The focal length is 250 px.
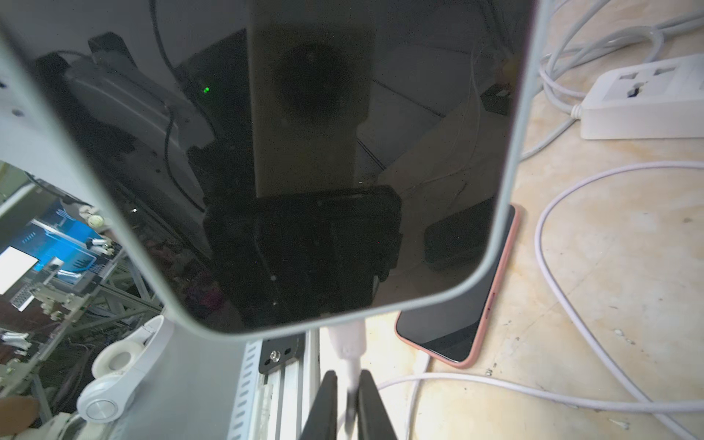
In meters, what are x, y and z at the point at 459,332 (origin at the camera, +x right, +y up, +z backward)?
(0.087, -0.073, -0.193)

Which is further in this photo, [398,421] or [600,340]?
[398,421]

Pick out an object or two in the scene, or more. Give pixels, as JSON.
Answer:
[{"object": "white socket block", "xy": [648, 103]}, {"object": "white charging cable plug", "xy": [349, 343]}]

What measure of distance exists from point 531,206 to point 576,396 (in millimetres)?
139

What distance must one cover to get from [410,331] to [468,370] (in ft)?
0.168

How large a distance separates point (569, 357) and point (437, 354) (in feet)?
0.266

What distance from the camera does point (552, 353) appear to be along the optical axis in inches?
6.29

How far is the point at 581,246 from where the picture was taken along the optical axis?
0.599 ft

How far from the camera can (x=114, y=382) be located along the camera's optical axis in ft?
1.470

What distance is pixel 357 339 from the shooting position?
0.245 ft

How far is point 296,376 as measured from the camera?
0.902 feet

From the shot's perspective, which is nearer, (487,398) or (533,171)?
(487,398)

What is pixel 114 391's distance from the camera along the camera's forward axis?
0.445 m

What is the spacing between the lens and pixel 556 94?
271 mm

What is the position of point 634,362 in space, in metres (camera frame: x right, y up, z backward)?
(0.160, -0.068, -0.137)

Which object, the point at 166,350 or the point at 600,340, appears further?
the point at 166,350

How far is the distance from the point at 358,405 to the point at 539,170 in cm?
26.2

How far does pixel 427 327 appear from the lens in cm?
21.1
